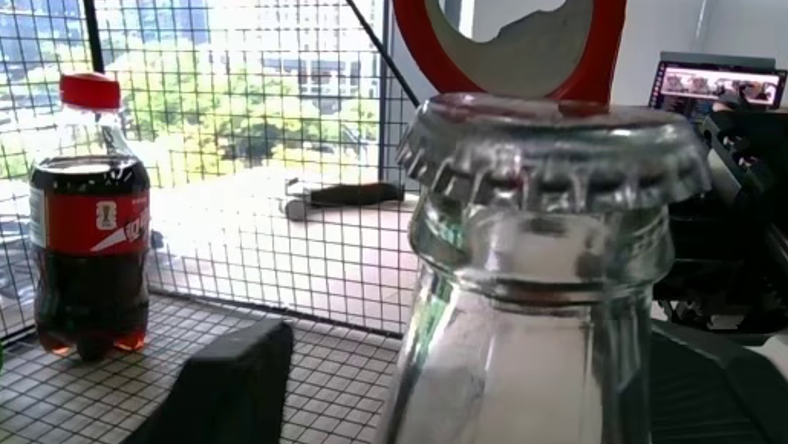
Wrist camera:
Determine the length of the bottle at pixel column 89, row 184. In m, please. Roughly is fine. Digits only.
0.16
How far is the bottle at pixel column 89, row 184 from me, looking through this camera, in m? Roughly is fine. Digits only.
0.31
